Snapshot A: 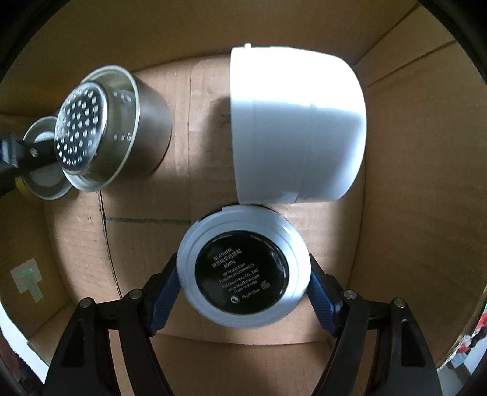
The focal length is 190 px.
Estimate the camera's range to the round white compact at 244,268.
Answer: Roughly 0.09 m
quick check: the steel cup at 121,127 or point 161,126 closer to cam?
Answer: The steel cup at 121,127
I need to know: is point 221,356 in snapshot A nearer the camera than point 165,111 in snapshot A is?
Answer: Nope
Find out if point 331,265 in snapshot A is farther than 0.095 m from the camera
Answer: Yep
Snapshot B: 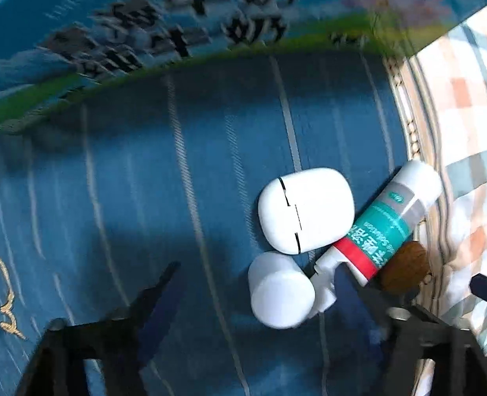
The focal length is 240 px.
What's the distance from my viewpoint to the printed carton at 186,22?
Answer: Roughly 0.08 m
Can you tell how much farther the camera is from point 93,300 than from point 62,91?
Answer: Roughly 0.02 m
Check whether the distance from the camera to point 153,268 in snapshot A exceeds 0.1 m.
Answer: Yep
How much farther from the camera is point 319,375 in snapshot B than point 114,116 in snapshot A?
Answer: 0.07 m
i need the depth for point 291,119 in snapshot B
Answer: Roughly 0.12 m
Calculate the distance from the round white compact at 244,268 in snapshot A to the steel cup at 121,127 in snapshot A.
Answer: Roughly 0.09 m
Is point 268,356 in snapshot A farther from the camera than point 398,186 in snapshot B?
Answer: Yep
